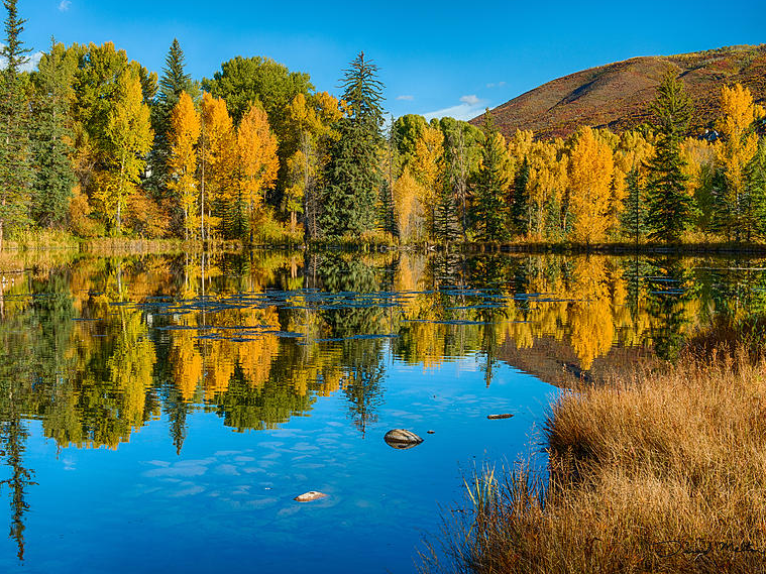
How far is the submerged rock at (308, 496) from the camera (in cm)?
659.0
